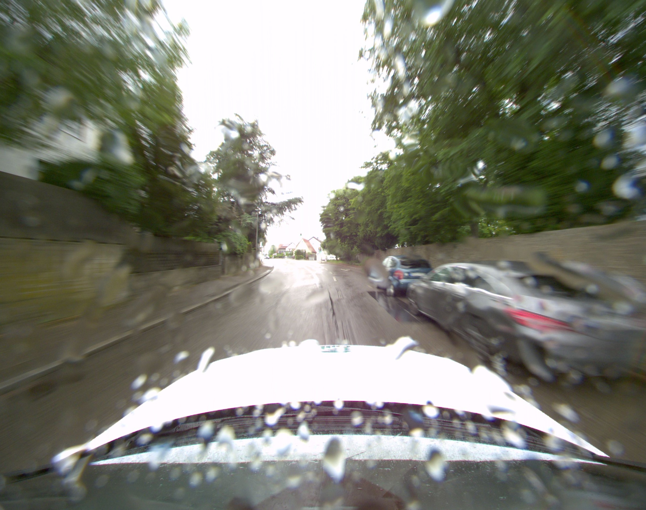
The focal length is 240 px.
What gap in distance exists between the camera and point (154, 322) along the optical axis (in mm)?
5453

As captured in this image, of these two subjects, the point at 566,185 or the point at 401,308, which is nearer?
the point at 566,185

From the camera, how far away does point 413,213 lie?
1285 cm

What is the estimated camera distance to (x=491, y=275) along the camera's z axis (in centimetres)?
353

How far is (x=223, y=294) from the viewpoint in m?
9.26

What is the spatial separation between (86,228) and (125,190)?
1404mm

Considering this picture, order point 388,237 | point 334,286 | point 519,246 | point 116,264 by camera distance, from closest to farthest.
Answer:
point 116,264, point 519,246, point 334,286, point 388,237

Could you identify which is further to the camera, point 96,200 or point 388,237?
point 388,237

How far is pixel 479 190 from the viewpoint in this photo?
1145 cm

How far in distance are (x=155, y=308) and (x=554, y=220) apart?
11.6 m

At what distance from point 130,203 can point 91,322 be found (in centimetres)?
350

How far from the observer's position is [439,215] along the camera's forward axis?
38.3 feet

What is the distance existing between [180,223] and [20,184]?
4.67 meters

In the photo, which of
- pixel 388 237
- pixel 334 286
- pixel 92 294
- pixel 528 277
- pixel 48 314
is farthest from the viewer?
pixel 388 237

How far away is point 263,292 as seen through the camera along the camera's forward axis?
10.5 metres

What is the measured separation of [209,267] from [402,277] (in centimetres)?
1012

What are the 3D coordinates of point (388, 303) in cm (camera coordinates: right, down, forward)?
(220, 179, 870)

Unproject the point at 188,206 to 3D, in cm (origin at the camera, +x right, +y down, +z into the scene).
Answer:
(-533, -180, 928)

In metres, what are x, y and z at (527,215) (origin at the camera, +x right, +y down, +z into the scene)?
(6.08, -1.16, 7.35)

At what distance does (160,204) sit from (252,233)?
24494 mm

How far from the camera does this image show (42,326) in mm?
4948

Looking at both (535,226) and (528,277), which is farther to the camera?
(535,226)

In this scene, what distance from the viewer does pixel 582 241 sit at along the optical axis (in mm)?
6009
